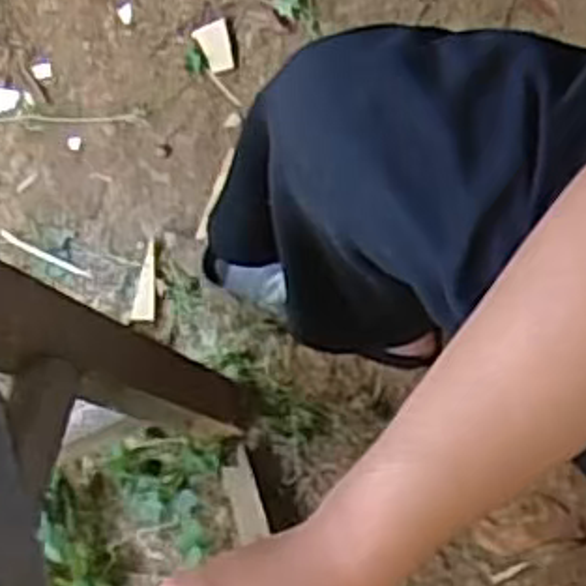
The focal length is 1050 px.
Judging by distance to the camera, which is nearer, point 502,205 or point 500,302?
point 500,302

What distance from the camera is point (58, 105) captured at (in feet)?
3.968

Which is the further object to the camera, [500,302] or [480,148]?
[480,148]

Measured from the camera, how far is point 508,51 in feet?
1.817

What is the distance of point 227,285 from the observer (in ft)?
3.598

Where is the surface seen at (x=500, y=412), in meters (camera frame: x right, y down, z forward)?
(0.093, 0.053, 0.467)

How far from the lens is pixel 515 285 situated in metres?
0.471

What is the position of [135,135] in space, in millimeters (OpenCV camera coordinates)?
(-173, -176, 1177)

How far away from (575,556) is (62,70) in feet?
2.509

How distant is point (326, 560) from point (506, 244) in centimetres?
18.3

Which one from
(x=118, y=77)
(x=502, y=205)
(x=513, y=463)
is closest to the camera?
(x=513, y=463)

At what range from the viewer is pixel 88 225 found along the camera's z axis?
1182 millimetres

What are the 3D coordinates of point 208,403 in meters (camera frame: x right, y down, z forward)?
(-0.075, 0.099, 0.985)

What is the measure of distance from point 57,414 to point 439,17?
0.674m

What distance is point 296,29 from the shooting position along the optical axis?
45.46 inches

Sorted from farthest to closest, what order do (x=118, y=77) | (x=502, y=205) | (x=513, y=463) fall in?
(x=118, y=77) > (x=502, y=205) > (x=513, y=463)

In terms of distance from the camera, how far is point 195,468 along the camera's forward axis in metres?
1.087

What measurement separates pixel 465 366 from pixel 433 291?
0.124 meters

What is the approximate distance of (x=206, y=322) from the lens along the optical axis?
1.132 m

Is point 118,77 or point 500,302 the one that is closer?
point 500,302

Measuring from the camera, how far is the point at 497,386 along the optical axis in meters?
0.465

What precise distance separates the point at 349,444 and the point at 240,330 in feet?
0.543

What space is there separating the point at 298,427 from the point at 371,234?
51.7 centimetres
